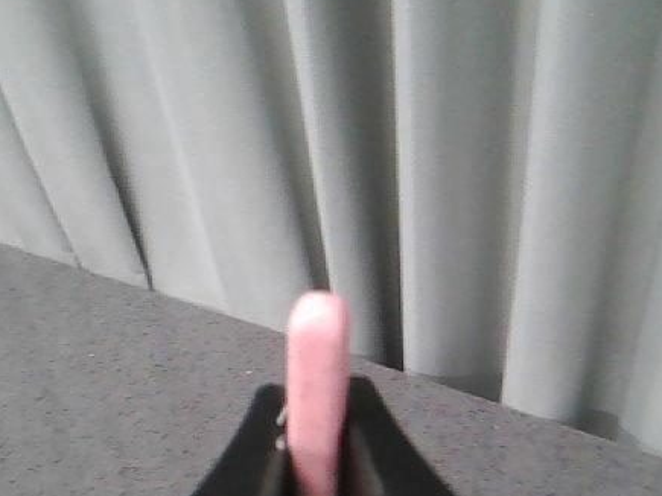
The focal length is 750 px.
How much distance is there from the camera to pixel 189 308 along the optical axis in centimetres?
72.6

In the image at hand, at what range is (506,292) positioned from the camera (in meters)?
0.593

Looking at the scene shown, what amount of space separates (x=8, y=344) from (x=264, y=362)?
0.809 ft

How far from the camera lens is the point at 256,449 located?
91mm

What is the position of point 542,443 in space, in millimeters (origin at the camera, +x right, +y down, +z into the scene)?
(156, 144, 564)

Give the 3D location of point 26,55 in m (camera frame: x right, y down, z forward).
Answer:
(-0.255, -0.161, 0.622)

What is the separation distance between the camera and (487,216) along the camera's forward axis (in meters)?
0.562

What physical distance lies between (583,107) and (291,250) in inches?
10.77

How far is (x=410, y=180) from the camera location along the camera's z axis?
21.32 inches

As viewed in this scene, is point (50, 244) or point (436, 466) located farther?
point (50, 244)

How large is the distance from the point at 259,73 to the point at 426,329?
0.805 ft

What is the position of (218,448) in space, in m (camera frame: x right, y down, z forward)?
(-0.087, 0.154, 0.578)

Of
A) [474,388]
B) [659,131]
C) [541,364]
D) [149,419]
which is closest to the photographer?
[659,131]

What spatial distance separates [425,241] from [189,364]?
240 mm

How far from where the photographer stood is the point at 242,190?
60.6 cm

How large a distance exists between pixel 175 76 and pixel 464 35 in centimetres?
22.2

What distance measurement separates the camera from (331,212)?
58.7 cm

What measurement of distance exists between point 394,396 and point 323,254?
13.4 cm

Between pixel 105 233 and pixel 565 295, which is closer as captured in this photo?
pixel 565 295

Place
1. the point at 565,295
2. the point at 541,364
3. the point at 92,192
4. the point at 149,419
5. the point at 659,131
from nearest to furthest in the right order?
the point at 659,131
the point at 565,295
the point at 541,364
the point at 149,419
the point at 92,192

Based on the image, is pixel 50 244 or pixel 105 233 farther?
pixel 50 244

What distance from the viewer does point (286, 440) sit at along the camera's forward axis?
94mm

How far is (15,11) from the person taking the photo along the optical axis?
60.0 centimetres
